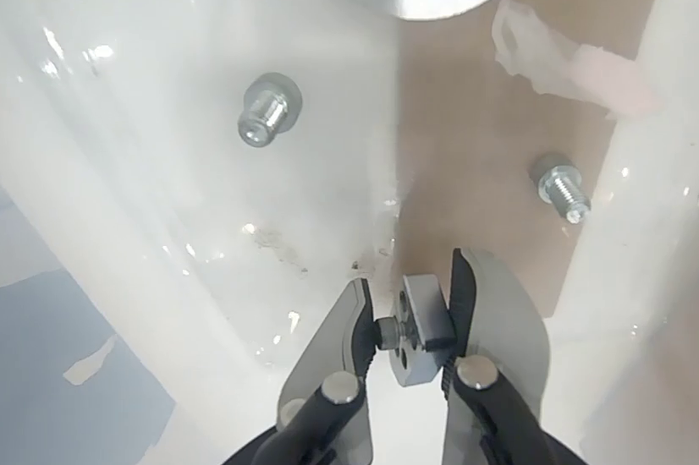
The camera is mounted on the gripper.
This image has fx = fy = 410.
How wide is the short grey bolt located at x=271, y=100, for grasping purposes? About 1.3 centimetres across.
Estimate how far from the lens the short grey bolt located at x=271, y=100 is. 9.6 centimetres, roughly.
